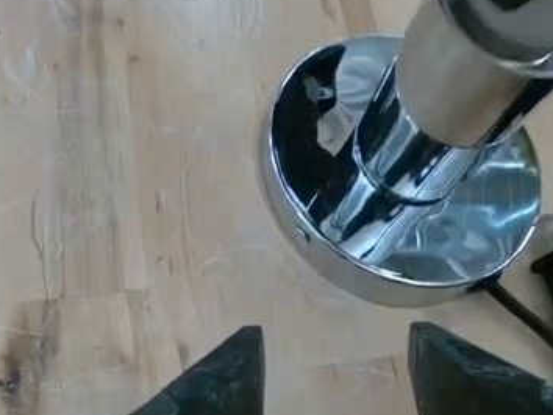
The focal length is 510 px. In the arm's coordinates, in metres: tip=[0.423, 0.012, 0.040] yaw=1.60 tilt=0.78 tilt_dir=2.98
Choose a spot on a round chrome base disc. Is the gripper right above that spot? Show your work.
Round chrome base disc: at (480, 223)
Where the gripper would land: (295, 394)
Gap right in the picture ~ 0.059 m
Gap up in the picture ~ 0.053 m
Picture right, in the arm's axes = (cos(yaw), sin(yaw)) = (cos(1.60), sin(1.60)) = (-0.029, 1.000)
Picture up, in the arm's axes = (-sin(yaw), cos(yaw)) = (-1.000, -0.029)
Move = gap right * picture right + gap up * picture up = 0.059 * (-0.029, 1.000) + 0.053 * (-1.000, -0.029) = (-0.055, 0.057) m
New position = tip + move = (0.423, 0.012) + (-0.055, 0.057) = (0.368, 0.069) m
Distance to move = sqrt((-0.055)**2 + 0.057**2) = 0.079 m
Lined up (within 0.02 m)? 0.079 >= 0.02, so no
